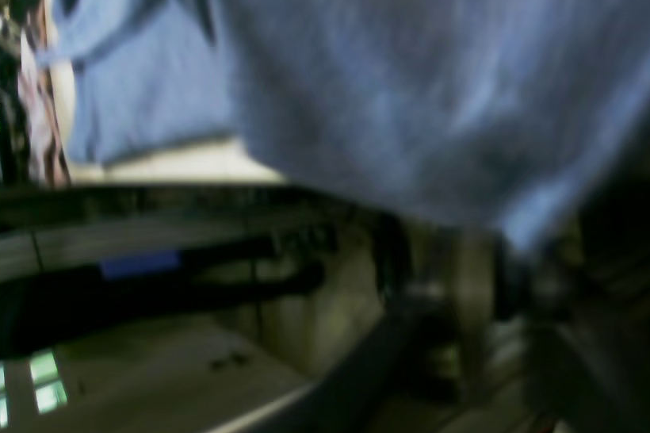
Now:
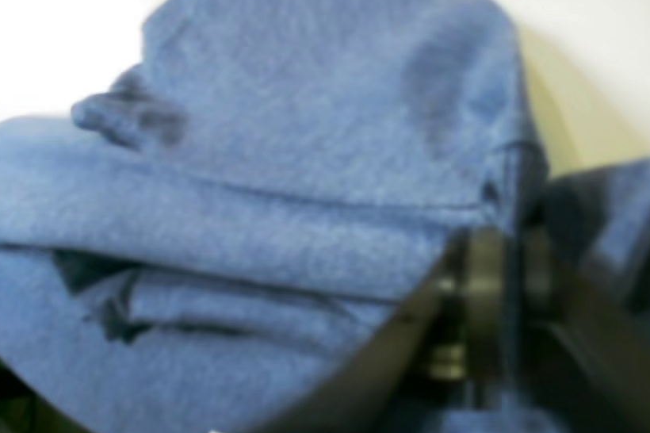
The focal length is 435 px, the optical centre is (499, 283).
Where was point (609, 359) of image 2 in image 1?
on the gripper
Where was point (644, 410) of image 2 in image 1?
on the gripper
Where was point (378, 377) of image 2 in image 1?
on the gripper
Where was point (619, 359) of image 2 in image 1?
on the gripper
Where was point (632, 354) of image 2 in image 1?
on the gripper
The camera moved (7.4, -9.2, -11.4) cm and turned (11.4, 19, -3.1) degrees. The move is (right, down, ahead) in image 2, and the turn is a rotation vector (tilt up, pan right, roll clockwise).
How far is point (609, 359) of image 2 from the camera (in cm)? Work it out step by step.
Match in image 1: it moves with the camera, so can't triangulate
Depth ≈ 7.1 cm
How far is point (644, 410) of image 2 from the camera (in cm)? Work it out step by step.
Match in image 1: it moves with the camera, so can't triangulate
Depth ≈ 6.1 cm
